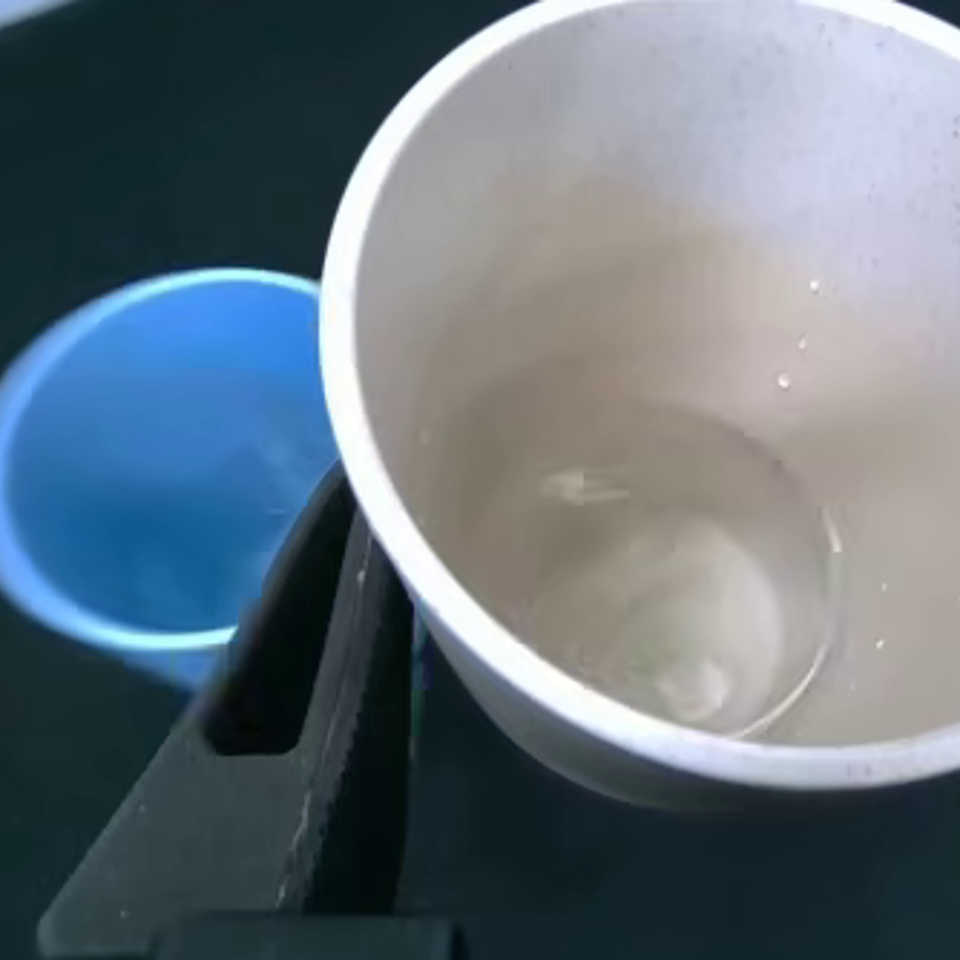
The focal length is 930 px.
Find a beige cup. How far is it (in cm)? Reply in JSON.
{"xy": [774, 377], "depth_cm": 13.2}
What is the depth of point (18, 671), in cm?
24.5
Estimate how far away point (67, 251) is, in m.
0.293
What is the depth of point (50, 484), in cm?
17.3
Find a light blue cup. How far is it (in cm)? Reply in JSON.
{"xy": [153, 444], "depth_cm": 19.3}
